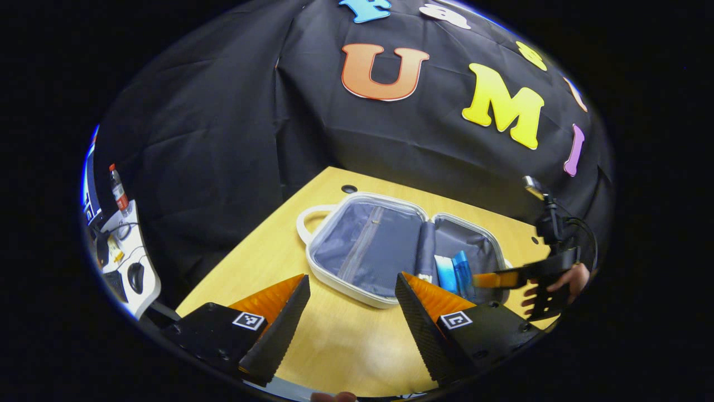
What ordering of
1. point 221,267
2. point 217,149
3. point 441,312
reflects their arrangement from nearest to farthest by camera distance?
point 441,312 → point 221,267 → point 217,149

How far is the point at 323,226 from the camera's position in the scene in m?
0.32

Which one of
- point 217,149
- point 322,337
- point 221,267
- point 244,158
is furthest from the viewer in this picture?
point 244,158

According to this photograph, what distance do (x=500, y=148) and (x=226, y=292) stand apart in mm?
884

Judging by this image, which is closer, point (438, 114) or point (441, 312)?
point (441, 312)

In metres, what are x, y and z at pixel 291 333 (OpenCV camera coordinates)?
(-0.041, 0.095, 0.081)

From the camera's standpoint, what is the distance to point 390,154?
608 mm

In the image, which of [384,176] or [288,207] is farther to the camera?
[384,176]

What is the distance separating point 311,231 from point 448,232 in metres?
0.35

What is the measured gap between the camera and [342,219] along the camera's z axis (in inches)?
14.62

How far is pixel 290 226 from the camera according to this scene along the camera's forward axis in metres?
0.39

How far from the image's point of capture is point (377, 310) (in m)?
0.25

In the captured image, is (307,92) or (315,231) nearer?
(315,231)

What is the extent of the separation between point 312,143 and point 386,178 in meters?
0.34

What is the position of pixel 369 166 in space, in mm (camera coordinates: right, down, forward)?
(54, -161, 663)

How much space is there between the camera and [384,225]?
0.38m

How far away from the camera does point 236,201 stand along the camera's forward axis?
0.66 m

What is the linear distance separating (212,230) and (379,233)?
0.79 metres

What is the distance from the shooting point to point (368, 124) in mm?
563

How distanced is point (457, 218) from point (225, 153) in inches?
31.80

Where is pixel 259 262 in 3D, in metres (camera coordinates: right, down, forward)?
(-0.188, 0.129, 0.295)

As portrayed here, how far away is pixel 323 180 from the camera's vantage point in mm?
609

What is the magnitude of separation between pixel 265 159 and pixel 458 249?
76.1 cm
